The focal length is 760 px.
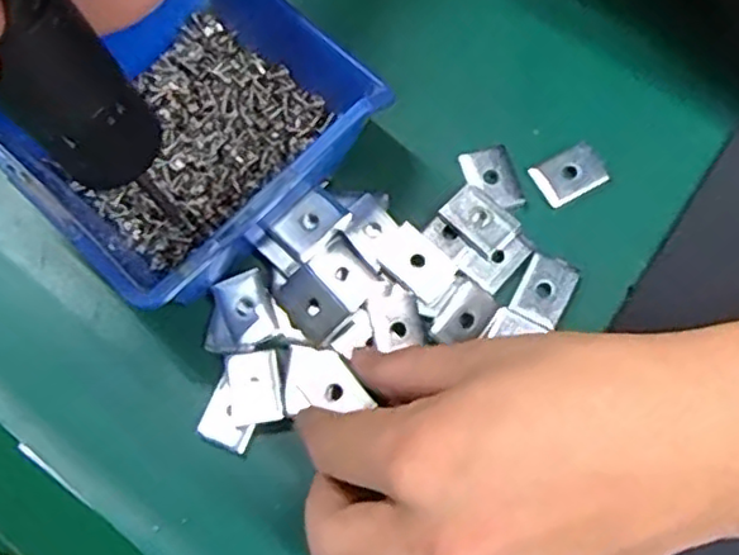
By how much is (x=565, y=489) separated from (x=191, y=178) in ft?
0.612

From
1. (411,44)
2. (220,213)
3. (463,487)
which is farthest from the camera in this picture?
(411,44)

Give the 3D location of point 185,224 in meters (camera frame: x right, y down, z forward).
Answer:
(-0.072, -0.020, 0.296)

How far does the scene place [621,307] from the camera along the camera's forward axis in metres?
0.302

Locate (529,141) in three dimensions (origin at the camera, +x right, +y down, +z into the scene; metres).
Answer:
(0.068, -0.058, 0.321)

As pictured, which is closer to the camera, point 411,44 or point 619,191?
point 619,191

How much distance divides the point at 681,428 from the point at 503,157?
153 millimetres

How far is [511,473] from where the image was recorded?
0.647 feet

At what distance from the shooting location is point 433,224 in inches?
12.21

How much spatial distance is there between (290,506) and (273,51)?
18.0cm

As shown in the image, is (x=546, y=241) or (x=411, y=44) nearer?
(x=546, y=241)

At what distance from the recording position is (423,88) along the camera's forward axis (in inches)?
13.34

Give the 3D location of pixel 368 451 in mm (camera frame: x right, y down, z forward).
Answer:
(0, 49, 215)

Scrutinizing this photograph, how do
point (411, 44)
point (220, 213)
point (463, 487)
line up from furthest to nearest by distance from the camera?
point (411, 44)
point (220, 213)
point (463, 487)

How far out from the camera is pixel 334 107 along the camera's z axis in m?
0.303

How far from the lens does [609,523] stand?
200mm

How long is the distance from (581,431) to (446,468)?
37 millimetres

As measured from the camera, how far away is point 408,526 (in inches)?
8.32

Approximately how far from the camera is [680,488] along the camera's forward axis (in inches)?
7.80

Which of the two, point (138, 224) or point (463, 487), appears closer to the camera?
point (463, 487)

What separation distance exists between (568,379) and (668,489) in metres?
0.037

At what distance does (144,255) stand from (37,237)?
2.06 inches

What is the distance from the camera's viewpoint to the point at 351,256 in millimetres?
301
